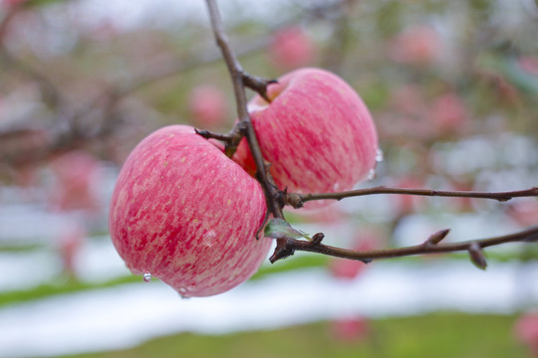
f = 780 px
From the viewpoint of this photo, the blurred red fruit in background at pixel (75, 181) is 1097 millimeters away.
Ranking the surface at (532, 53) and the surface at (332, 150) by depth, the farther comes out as the surface at (532, 53).
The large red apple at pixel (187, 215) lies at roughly 358 millimeters from the camera.
